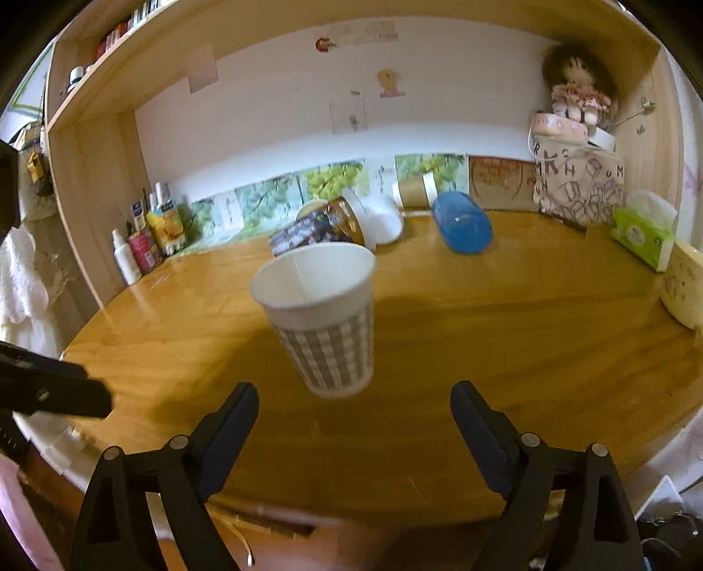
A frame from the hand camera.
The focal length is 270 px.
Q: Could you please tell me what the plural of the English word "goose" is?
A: The plural of "goose" is "geese".
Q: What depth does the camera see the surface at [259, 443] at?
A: About 149 mm
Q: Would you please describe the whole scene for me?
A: A wooden desk with a shelf above it is seen between the two dark fingers of a gripper. A white cup with a checked pattern is near the middle, and more cups lie towards the back. Bottles stand on the left, while a doll and a tissue pack are on the right.
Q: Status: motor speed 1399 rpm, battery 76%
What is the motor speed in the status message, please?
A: The motor speed is 1399 rpm.
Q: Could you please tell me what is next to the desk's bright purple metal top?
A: The desk top is actually brown wood.
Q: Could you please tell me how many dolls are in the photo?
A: There is one doll in the photo.
